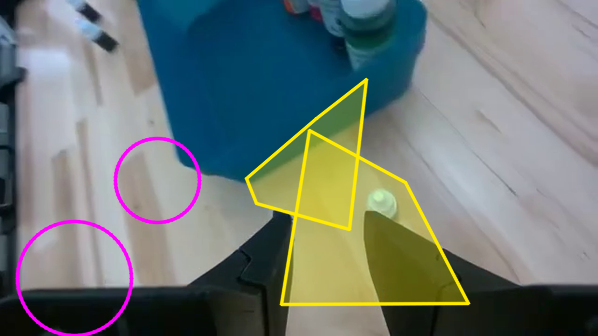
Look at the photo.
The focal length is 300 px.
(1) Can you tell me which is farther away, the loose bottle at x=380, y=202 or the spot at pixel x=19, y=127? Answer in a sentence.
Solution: The spot at pixel x=19, y=127, it's more distant.
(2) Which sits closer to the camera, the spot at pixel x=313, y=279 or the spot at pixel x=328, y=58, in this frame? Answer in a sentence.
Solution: The spot at pixel x=313, y=279 is closer.
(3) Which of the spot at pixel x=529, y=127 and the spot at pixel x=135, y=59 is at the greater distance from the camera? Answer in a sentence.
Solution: The spot at pixel x=135, y=59 is the more distant one.
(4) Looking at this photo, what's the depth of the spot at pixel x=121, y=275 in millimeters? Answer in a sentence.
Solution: Its depth is about 275 millimeters.
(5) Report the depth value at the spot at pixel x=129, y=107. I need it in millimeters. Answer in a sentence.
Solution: The spot at pixel x=129, y=107 sits about 349 millimeters away.
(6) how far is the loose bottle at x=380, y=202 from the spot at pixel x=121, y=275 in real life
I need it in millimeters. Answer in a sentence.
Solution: I get 245 millimeters.
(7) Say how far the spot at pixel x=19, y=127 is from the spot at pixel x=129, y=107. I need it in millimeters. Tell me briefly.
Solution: About 198 millimeters.
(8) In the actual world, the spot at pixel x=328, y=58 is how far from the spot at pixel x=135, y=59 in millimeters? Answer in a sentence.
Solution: I'd say 257 millimeters.
